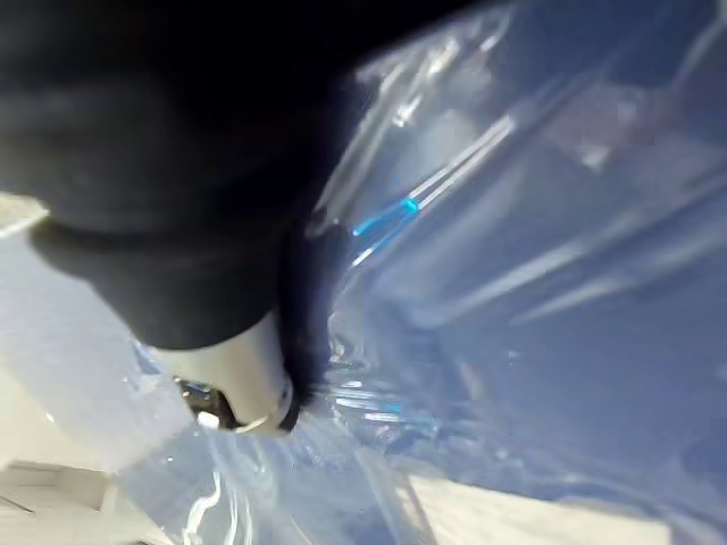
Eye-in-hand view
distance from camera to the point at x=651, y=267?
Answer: I'd say 11.7 cm.
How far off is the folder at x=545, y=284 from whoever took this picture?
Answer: 13.0 cm from the camera.
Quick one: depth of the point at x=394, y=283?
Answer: The depth is 15.4 cm.
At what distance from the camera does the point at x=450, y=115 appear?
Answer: 11.9 cm.
